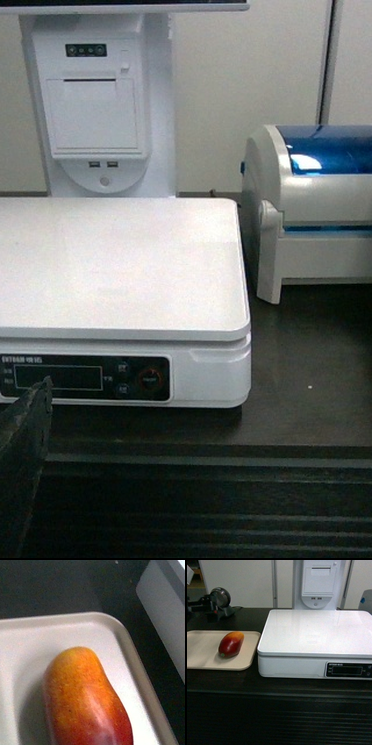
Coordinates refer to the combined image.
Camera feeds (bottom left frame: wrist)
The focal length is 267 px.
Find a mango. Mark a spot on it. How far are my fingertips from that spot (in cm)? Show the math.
Where the fingertips would meet: pixel (78, 694), depth ≈ 10.0 cm
Mango: pixel (88, 717), depth ≈ 17.5 cm
Ahead = object depth - fingertip depth = 17.5 - 10.0 = 7.5 cm
Right of the fingertips ≈ 1.3 cm
Down from the fingertips ≈ 3.2 cm
Total distance = sqrt(ahead^2 + right^2 + down^2) = sqrt(7.5^2 + 1.3^2 + 3.2^2) = 8.3 cm
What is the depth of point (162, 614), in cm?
26.8
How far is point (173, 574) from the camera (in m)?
0.246
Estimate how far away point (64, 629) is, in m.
0.288
